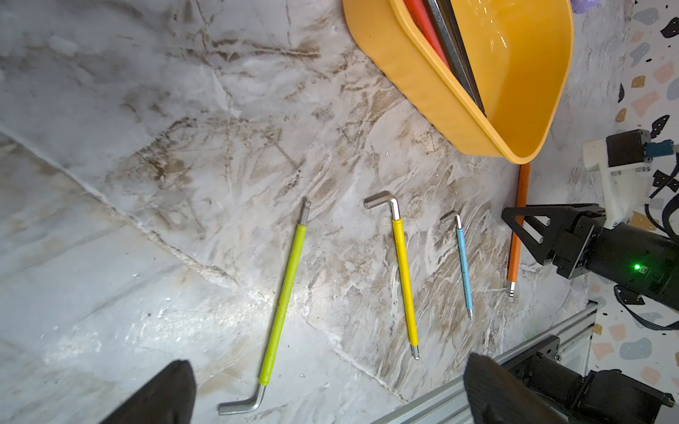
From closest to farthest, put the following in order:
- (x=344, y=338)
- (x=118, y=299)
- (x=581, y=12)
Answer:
1. (x=118, y=299)
2. (x=344, y=338)
3. (x=581, y=12)

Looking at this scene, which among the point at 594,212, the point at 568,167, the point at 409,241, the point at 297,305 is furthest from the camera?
the point at 568,167

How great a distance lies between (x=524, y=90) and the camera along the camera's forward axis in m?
0.32

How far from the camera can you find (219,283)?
19.8cm

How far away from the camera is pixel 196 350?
196 millimetres

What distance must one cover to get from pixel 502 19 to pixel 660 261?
26.8 cm

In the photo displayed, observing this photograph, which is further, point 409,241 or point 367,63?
point 409,241

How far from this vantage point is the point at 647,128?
1.910 feet

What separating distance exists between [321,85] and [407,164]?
11.4 cm

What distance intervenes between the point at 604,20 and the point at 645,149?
33.4 centimetres

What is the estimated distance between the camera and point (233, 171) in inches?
7.65

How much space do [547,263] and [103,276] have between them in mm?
422

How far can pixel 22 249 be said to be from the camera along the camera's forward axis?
142 millimetres

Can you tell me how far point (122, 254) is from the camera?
0.17 metres

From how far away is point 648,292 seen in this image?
28.0 cm

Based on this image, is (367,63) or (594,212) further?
(594,212)

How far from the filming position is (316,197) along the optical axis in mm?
233

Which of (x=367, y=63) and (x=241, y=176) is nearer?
(x=241, y=176)

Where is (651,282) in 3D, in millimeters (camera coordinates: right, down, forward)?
(292, 61, 277)

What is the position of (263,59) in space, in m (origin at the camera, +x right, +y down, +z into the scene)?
(-0.053, -0.099, 0.196)

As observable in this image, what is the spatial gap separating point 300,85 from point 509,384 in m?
0.20

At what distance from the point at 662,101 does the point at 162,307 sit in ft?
2.83

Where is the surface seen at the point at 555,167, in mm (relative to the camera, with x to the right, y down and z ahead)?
(338, -65, 459)
